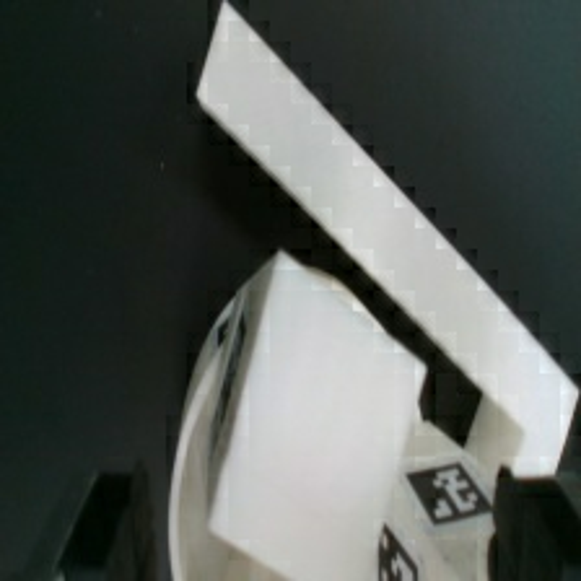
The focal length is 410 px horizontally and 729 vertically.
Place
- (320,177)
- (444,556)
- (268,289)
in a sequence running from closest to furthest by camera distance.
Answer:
(268,289), (444,556), (320,177)

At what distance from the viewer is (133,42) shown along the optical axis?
15.9 centimetres

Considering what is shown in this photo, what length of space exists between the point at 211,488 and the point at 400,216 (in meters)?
0.093

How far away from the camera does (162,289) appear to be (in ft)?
0.559

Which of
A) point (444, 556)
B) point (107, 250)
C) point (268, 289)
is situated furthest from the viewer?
point (107, 250)

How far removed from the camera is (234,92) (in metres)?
0.138

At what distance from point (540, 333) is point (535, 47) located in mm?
76

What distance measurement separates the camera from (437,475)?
0.451 ft

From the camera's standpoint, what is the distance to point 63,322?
16.5 cm

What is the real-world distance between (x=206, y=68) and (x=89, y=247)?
67 mm

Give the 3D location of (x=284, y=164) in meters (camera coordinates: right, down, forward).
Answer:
(-0.004, -0.024, 0.143)

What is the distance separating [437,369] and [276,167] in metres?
0.101

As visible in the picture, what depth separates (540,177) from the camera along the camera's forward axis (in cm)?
19.3

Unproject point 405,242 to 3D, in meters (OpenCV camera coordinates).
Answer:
(0.041, -0.009, 0.153)

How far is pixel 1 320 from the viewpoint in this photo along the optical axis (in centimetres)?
16.1

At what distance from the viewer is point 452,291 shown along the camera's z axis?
158mm

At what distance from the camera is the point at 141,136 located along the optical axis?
163mm

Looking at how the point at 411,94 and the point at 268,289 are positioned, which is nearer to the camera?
the point at 268,289

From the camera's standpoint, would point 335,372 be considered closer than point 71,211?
Yes

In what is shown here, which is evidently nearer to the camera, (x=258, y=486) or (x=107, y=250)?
(x=258, y=486)

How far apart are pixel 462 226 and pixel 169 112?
0.132 metres

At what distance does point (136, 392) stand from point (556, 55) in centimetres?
20.6

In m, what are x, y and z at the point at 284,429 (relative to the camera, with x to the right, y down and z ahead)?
(-0.002, 0.017, 0.085)
